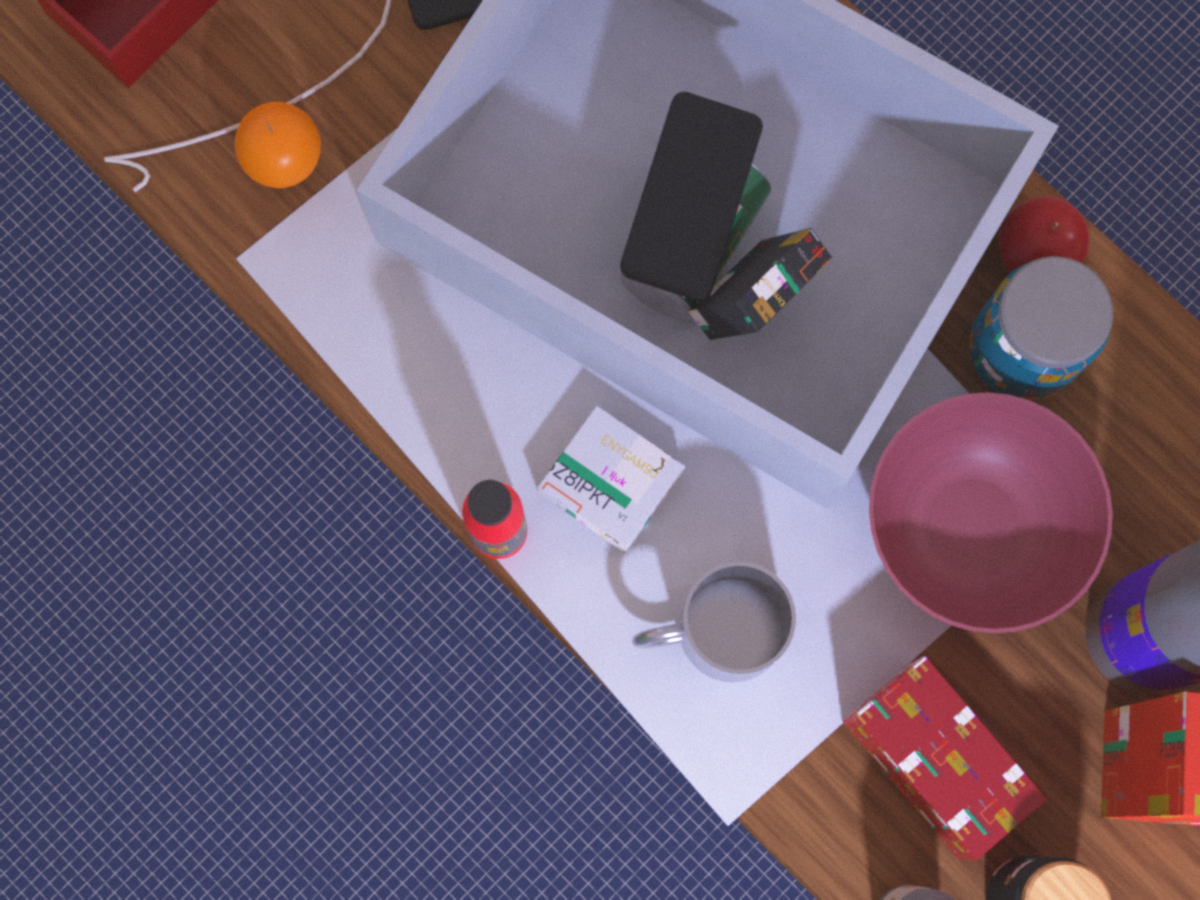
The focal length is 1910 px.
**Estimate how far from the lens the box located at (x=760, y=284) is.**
135cm

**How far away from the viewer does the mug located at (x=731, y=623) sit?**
140cm

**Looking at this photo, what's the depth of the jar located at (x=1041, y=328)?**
134cm

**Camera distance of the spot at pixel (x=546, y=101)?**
148cm

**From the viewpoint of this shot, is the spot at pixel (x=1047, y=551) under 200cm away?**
yes

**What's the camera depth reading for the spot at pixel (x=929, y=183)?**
147cm

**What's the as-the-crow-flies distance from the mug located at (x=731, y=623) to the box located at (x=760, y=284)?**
25cm

